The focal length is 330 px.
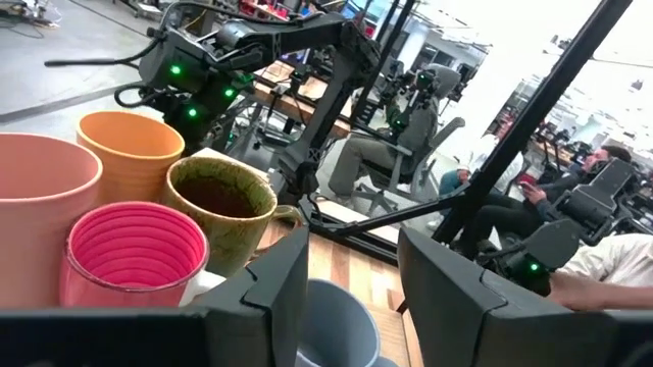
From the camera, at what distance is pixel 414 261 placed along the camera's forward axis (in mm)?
87

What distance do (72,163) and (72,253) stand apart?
83 mm

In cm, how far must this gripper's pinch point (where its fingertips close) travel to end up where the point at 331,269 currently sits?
61.1

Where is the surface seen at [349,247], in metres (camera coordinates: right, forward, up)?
(0.050, 0.803, -0.148)

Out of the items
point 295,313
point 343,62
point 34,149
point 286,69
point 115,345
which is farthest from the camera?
point 286,69

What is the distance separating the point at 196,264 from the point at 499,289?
0.231 metres

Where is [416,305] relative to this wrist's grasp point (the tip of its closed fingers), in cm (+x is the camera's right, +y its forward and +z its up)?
(1.3, -2.2, -1.2)

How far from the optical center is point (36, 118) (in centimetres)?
220.6

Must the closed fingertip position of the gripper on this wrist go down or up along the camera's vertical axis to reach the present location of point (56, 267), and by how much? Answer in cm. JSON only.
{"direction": "down", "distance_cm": 3.6}

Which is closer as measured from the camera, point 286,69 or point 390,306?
point 390,306

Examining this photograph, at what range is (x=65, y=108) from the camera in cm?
246.3

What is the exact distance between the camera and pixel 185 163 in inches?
12.20

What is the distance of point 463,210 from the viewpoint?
73.4cm

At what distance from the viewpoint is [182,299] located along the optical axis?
21.7 centimetres

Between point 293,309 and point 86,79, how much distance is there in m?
3.794

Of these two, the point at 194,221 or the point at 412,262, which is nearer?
the point at 412,262

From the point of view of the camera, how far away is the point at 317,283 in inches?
11.30

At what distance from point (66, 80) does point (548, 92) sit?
354.5cm

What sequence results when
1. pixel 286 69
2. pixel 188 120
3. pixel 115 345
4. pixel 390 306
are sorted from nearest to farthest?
pixel 115 345 → pixel 188 120 → pixel 390 306 → pixel 286 69

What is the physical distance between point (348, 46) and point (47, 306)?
20.33 inches

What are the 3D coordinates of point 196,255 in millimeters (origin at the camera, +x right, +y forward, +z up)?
(-101, 251, -53)

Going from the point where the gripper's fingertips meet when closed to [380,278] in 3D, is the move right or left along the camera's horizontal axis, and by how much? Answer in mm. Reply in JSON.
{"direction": "right", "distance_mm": 106}

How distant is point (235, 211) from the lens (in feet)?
1.159

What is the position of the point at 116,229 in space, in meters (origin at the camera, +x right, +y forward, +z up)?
(-0.158, 0.244, -0.032)

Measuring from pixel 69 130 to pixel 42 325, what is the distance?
9.388ft

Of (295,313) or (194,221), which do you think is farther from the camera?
(194,221)

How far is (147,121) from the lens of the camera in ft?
1.069
